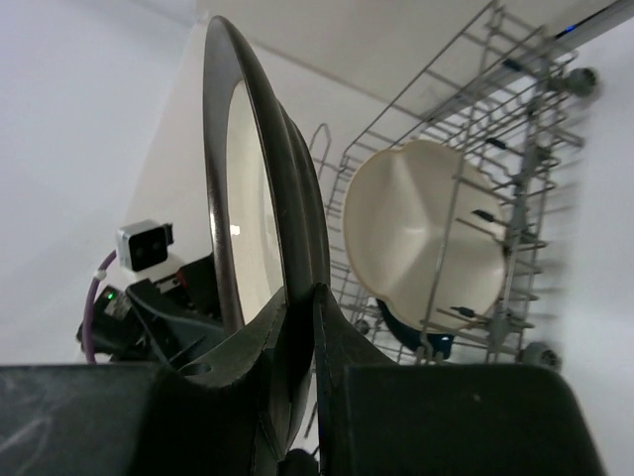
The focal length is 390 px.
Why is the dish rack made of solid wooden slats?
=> The rack isn't wooden slats; it's made of thin wire.
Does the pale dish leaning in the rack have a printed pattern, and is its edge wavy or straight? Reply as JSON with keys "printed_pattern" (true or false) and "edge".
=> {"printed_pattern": false, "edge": "wavy"}
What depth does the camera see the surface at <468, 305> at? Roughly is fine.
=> about 42 cm
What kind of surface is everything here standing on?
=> A plain, pale surface
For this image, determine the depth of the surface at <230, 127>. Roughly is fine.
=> about 26 cm
